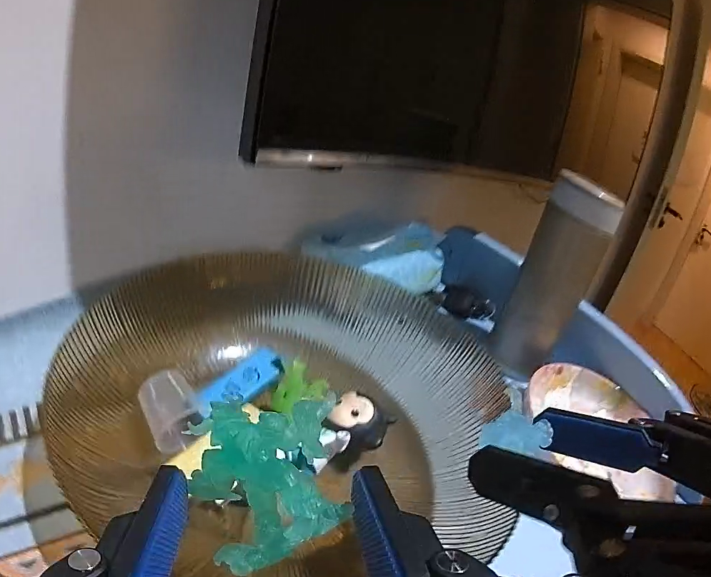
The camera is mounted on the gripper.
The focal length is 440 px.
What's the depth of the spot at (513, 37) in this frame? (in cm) The spot at (513, 37) sits about 34.3 cm away.
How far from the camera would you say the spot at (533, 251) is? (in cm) It's about 38.7 cm away.
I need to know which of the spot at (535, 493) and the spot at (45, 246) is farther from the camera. The spot at (45, 246), I'd say.
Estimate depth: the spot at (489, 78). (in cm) Somewhere near 34.8 cm.
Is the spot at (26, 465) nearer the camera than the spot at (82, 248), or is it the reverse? The spot at (26, 465), by the look of it.
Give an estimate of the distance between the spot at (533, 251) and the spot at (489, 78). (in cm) About 15.9 cm.
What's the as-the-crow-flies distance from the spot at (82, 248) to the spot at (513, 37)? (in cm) Straight line: 41.6 cm.
